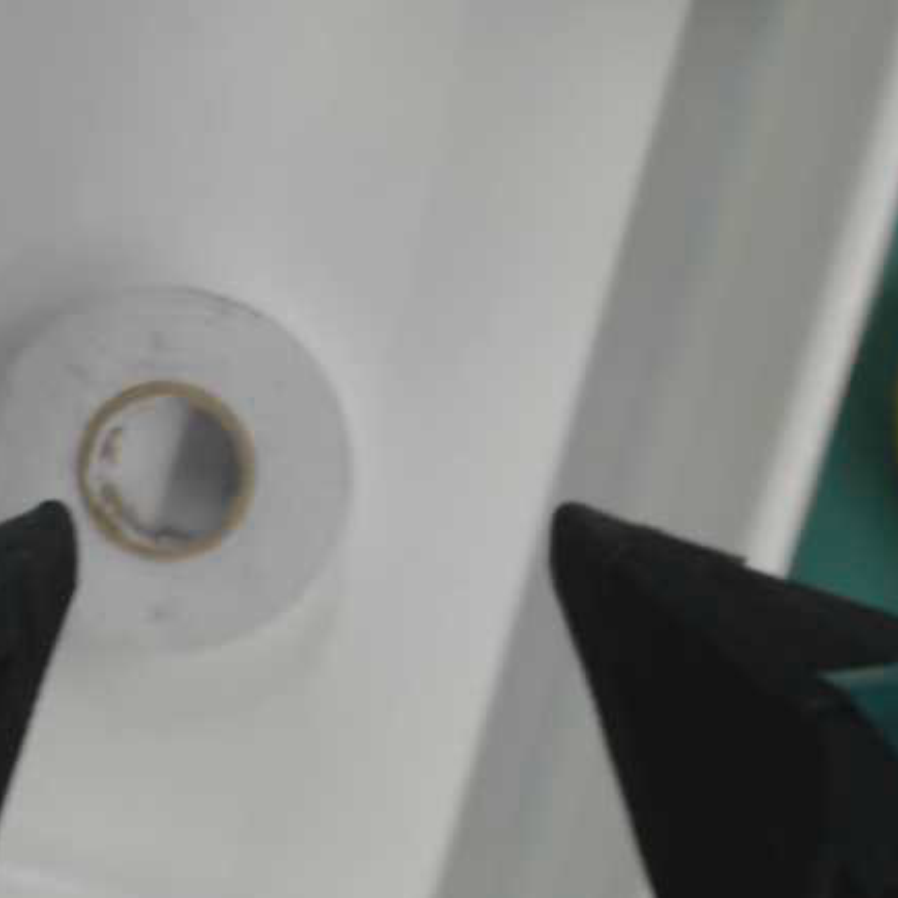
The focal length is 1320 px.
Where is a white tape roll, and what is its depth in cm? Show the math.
Position in the image: (98, 398)
Edges: (77, 315), (268, 617)
Size in pixels = √((268 − 77)² + (617 − 315)²) = 357 px
True size ≈ 7.3 cm
Distance = focal length × true size / size in pixels = 1320 × 7.3 / 357 = 27.0 cm
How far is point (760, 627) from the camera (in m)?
0.114
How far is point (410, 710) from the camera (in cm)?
29.3
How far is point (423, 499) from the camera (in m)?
0.289
